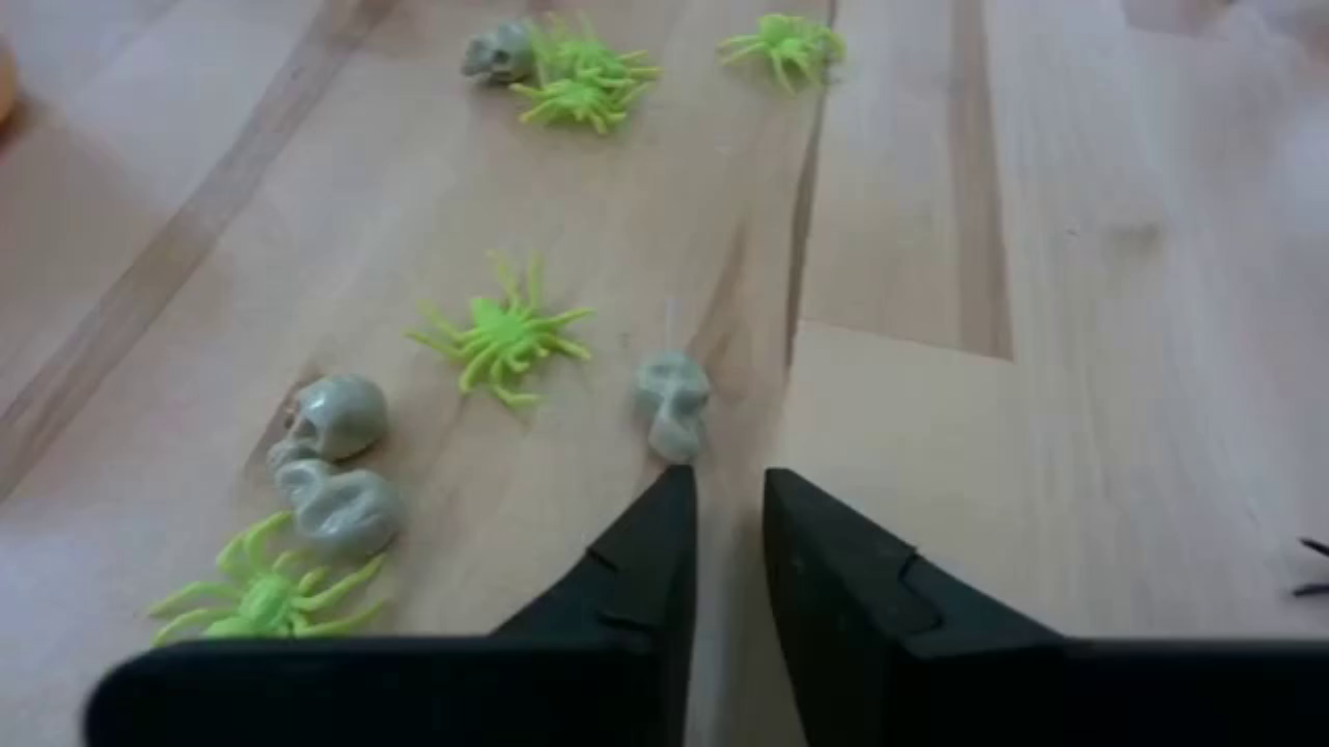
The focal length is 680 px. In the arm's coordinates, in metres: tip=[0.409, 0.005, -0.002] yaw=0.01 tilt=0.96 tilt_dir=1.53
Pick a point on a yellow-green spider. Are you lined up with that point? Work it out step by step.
Yellow-green spider: at (796, 42)
Spot straight below the gripper: (730, 503)
Error right in the picture: about 0.024 m
Error up in the picture: about 0.130 m
Picture right, in the arm's axes = (cos(yaw), sin(yaw)) = (cos(0.01), sin(0.01)) = (1.000, 0.010)
Picture up, in the arm's axes = (-sin(yaw), cos(yaw)) = (-0.010, 1.000)
Move = error right * picture right + error up * picture up = 0.024 * (1.000, 0.010) + 0.130 * (-0.010, 1.000) = (0.023, 0.130) m
Target = tip + move = (0.409, 0.005) + (0.023, 0.130) = (0.432, 0.135) m
Distance to move = sqrt(0.023^2 + 0.130^2) = 0.132 m
Lined up (within 0.02 m)? 0.132 >= 0.02, so no
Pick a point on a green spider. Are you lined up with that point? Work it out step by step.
Green spider: at (513, 339)
Spot straight below the gripper: (730, 503)
Error right in the picture: about -0.039 m
Error up in the picture: about 0.030 m
Picture right, in the arm's axes = (cos(yaw), sin(yaw)) = (cos(0.01), sin(0.01)) = (1.000, 0.010)
Picture up, in the arm's axes = (-sin(yaw), cos(yaw)) = (-0.010, 1.000)
Move = error right * picture right + error up * picture up = -0.039 * (1.000, 0.010) + 0.030 * (-0.010, 1.000) = (-0.039, 0.030) m
Target = tip + move = (0.409, 0.005) + (-0.039, 0.030) = (0.370, 0.035) m
Distance to move = sqrt((-0.039)^2 + 0.030^2) = 0.049 m
Lined up (within 0.02 m)? 0.049 >= 0.02, so no
